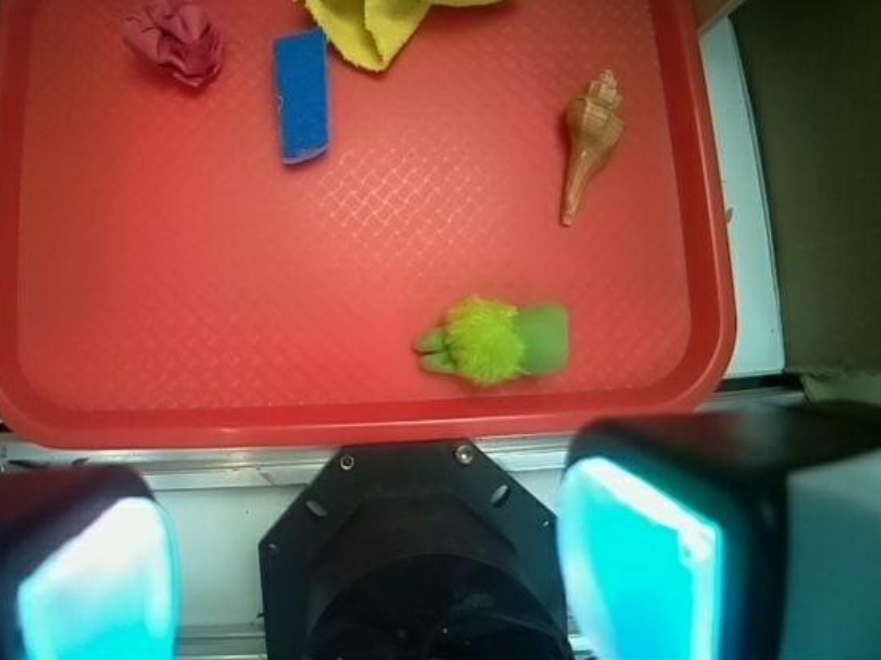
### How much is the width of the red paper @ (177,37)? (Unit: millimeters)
That'd be about 48 millimeters.

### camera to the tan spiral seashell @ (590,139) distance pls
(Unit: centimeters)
27.4 centimeters, roughly.

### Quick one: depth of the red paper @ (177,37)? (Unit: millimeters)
The red paper @ (177,37) sits about 263 millimeters away.

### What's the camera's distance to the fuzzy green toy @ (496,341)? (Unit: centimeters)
The camera is 25.3 centimeters from the fuzzy green toy @ (496,341).

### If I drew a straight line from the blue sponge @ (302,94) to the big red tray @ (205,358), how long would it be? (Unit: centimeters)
It's about 14.9 centimeters.

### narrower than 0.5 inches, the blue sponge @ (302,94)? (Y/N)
N

